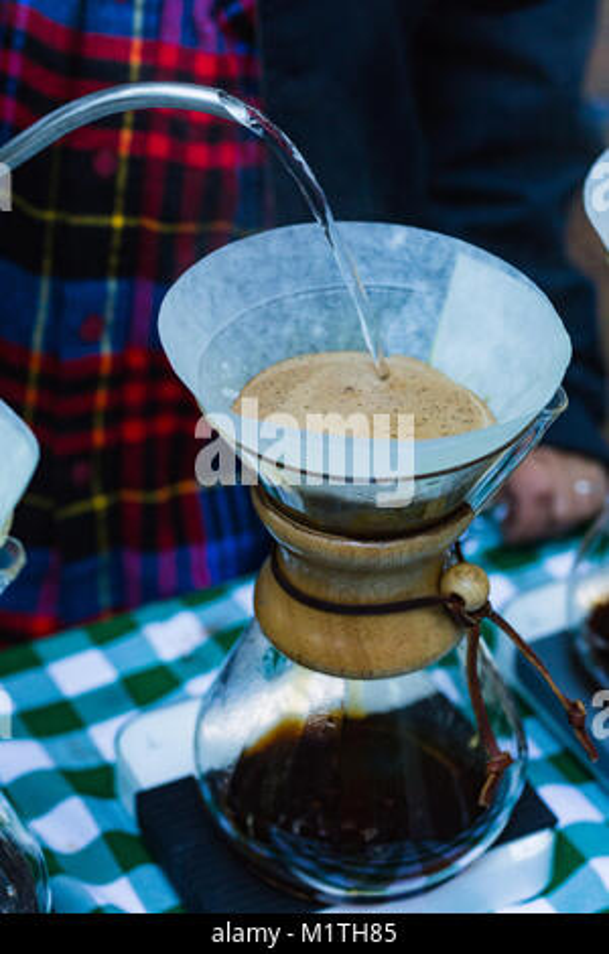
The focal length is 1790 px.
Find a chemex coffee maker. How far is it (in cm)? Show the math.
Pixel: (368, 565)
Opposite edges: (362, 894), (368, 224)
Span in pixels = √((368 - 362)² + (894 - 224)²) = 670 px
Actual span ≈ 26.1 cm
Distance = focal length × actual span / span in pixels = 1790 × 26.1 / 670 = 69.7 cm
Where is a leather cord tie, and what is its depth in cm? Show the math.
Pixel: (474, 668)
Opposite edges: (275, 547), (595, 758)
Span in pixels = √((595 - 275)² + (758 - 547)²) = 383 px
Actual span ≈ 14.4 cm
Distance = focal length × actual span / span in pixels = 1790 × 14.4 / 383 = 67.3 cm
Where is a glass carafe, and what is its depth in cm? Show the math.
Pixel: (354, 772)
Opposite edges: (195, 747), (516, 792)
Span in pixels = √((516 - 195)² + (792 - 747)²) = 324 px
Actual span ≈ 12.7 cm
Distance = focal length × actual span / span in pixels = 1790 × 12.7 / 324 = 70.2 cm
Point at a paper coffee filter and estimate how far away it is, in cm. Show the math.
Pixel: (323, 317)
Opposite edges: (161, 313), (567, 346)
Span in pixels = √((567 - 161)² + (346 - 313)²) = 407 px
Actual span ≈ 15.9 cm
Distance = focal length × actual span / span in pixels = 1790 × 15.9 / 407 = 69.9 cm
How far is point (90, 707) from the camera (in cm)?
85.3
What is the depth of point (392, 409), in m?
0.67
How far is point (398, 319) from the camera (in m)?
0.72
